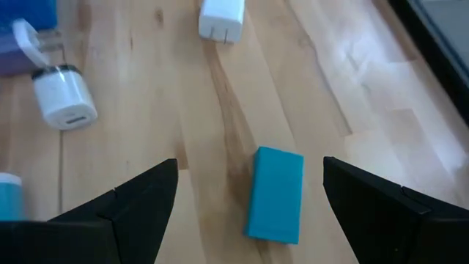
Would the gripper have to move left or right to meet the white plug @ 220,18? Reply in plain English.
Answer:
The white plug @ 220,18? left.
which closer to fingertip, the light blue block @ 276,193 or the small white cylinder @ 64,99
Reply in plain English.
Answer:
The light blue block is the nearer one.
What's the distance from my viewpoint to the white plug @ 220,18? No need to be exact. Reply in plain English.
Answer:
About 21 centimeters.
